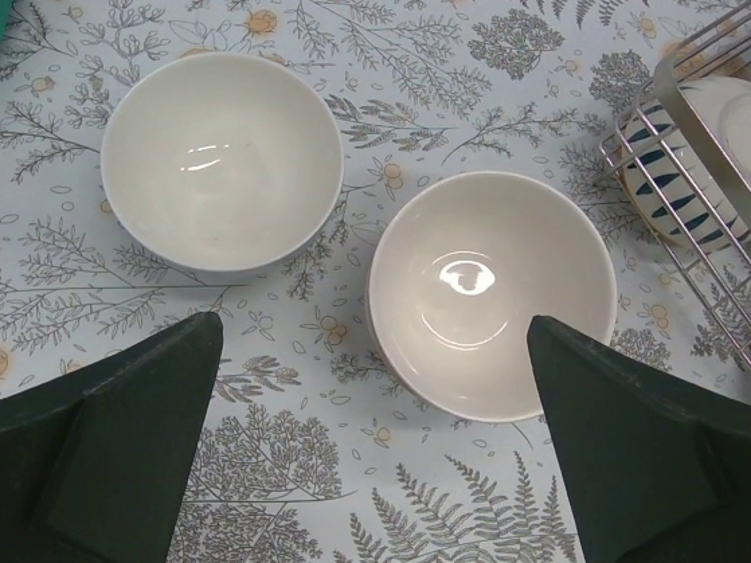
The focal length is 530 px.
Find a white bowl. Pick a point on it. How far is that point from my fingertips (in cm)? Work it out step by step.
Where the fingertips would meet: at (374, 328), depth ≈ 14.9 cm
White bowl: at (223, 159), depth ≈ 30.9 cm
Ahead = object depth − fingertip depth = 30.9 − 14.9 = 16.0 cm
Right of the fingertips ≈ -9.0 cm
Down from the fingertips ≈ -8.0 cm
Total distance = √(ahead² + right² + down²) = √(16.0² + (-9.0)² + (-8.0)²) = 20.0 cm
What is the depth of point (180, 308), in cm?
30.3
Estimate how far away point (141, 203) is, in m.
0.266
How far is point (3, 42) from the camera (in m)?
0.321
